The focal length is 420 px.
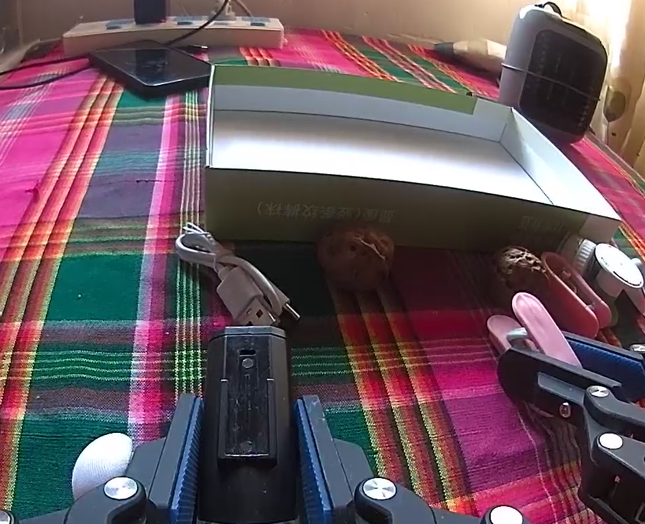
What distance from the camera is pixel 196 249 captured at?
0.169 m

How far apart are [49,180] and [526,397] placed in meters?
0.254

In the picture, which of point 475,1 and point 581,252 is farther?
point 475,1

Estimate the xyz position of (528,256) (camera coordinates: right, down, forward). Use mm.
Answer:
(93, -4, 173)

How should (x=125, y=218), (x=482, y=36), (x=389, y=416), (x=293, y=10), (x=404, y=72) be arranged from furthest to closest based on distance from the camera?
1. (x=482, y=36)
2. (x=293, y=10)
3. (x=404, y=72)
4. (x=125, y=218)
5. (x=389, y=416)

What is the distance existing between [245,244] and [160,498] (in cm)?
12.5

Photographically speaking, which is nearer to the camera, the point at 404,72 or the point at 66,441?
the point at 66,441

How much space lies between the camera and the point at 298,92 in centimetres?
28.1

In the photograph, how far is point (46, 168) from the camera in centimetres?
20.5

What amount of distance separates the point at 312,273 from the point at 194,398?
8.3 centimetres

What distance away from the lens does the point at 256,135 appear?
257 mm

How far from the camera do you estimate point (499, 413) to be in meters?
0.143

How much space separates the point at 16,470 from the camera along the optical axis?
91 mm

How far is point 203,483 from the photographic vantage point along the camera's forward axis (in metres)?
0.093

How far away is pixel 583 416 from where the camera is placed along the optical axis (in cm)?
10.5

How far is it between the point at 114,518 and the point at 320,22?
0.678 meters

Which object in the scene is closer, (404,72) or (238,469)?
(238,469)

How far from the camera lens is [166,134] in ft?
0.816

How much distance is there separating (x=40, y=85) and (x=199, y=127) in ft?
0.639

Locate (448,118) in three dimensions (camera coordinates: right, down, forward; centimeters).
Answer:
(10.4, -11.4, 31.6)

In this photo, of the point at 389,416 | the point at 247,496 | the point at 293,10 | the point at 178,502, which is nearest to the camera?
the point at 178,502

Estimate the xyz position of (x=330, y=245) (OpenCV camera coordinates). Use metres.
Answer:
(0.003, -0.006, 0.166)

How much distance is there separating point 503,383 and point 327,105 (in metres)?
0.222
